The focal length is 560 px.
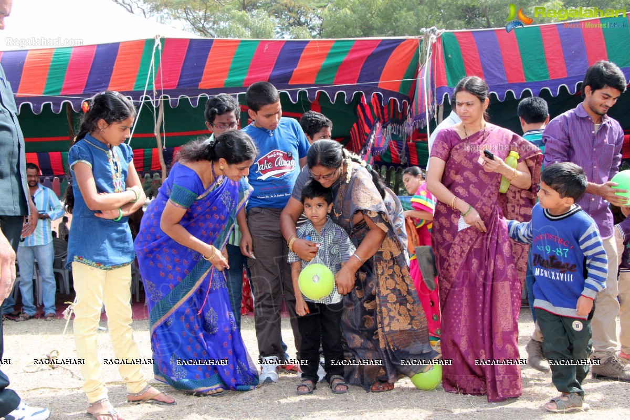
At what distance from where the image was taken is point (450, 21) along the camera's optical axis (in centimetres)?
1755

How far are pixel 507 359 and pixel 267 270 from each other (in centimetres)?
156

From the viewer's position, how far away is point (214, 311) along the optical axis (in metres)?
3.38

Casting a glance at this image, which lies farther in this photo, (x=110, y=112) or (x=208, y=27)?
(x=208, y=27)

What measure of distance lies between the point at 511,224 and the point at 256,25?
16.0 m

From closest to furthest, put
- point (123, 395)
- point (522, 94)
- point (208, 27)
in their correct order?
point (123, 395) < point (522, 94) < point (208, 27)

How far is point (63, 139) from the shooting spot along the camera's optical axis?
8336 millimetres

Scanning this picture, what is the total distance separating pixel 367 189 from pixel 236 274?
1161mm

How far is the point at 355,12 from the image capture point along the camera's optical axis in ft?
58.9

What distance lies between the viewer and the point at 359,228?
10.9 ft

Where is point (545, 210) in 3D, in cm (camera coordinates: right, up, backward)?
(128, 0, -308)

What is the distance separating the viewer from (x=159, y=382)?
3.55 meters

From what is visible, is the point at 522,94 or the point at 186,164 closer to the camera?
the point at 186,164

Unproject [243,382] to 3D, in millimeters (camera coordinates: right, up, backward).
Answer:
(-432, -1049, -3375)

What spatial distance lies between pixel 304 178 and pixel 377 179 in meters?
0.45

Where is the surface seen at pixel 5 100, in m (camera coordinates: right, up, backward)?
(-1.56, 0.55, -2.80)

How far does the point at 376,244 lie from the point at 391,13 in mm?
15909

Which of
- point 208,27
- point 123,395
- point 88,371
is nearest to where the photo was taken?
point 88,371

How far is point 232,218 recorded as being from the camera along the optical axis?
3.43 m

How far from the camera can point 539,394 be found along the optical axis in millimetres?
3205

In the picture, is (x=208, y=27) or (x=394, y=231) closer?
(x=394, y=231)

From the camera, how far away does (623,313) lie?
3801 millimetres

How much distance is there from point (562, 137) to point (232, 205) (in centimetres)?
215
